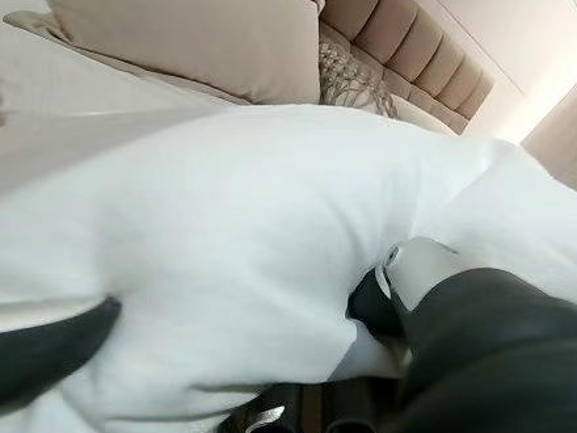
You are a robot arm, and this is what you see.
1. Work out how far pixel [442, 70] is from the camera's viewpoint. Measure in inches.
60.1in
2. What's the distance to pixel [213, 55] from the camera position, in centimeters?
77.2cm
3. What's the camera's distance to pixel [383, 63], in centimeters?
137.2cm
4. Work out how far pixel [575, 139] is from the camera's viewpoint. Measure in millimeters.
2213mm
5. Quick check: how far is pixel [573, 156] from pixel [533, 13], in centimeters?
94.3cm
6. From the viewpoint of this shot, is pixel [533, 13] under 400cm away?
Yes
